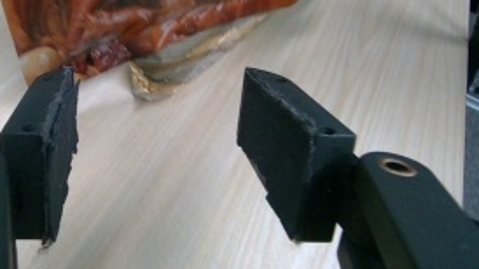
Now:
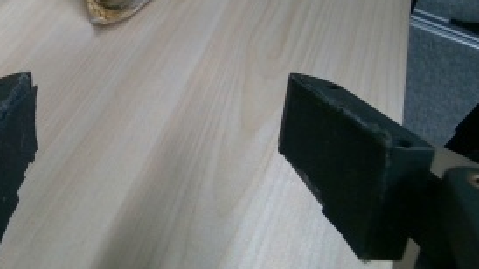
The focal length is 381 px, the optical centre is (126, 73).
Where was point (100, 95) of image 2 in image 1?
[139, 178]
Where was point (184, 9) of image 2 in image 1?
[229, 87]
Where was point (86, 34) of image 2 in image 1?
[128, 106]
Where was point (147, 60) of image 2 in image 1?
[190, 142]
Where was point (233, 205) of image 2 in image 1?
out of view
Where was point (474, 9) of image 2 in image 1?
out of view
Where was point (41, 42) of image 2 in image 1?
[80, 111]
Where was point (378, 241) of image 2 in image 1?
on the gripper
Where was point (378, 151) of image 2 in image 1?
on the gripper
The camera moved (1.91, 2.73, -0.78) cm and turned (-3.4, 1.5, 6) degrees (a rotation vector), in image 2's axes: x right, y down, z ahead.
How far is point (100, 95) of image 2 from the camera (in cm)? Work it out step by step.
In image 1: (139, 178)
Lens distortion: small
Corrected for the turn = (139, 178) rotated by (3.4, -1.5, -6) degrees = (138, 153)
Shift in y = 153 − 95 = 58 px
Pixels from centre = 153 − 73 = 80 px
Depth = (focal length × move down − pixels from centre × move ahead) / shift = (381 × 2.73 − 80 × (-0.78)) / 58 = (1040.13 − (-62.4)) / 58 = 1102.53 / 58 = 19.0 cm
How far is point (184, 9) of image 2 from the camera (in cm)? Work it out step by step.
In image 1: (229, 87)
Lens distortion: small
Corrected for the turn = (229, 87) rotated by (3.4, -1.5, -6) degrees = (218, 54)
Shift in y = 54 − 9 = 45 px
Pixels from centre = 54 − 73 = -19 px
Depth = (focal length × move down − pixels from centre × move ahead) / shift = (381 × 2.73 − (-19) × (-0.78)) / 45 = (1040.13 − 14.82) / 45 = 1025.31 / 45 = 22.8 cm
